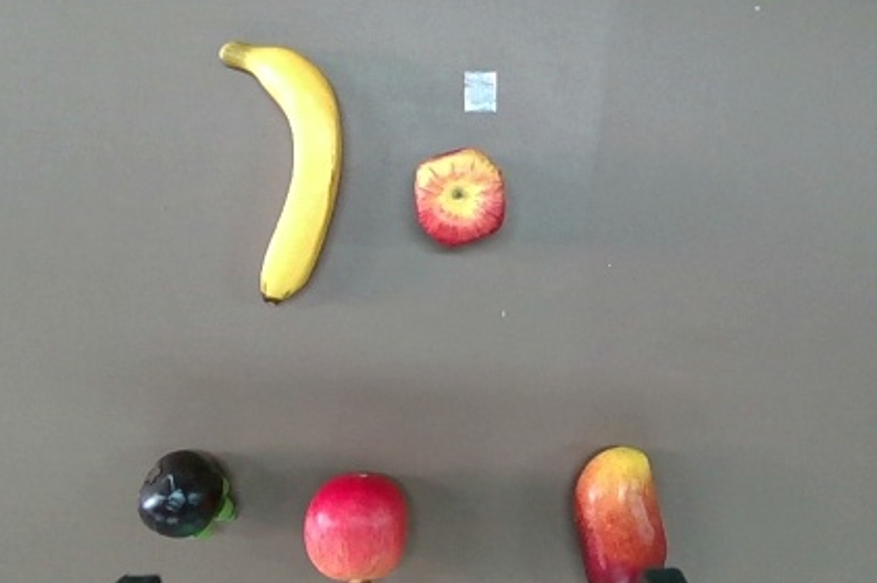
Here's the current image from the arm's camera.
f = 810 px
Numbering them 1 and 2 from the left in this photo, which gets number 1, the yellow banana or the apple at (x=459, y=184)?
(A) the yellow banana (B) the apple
A
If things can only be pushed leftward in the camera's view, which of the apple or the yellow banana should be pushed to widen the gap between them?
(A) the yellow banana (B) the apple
A
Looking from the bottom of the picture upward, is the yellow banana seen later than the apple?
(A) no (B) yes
B
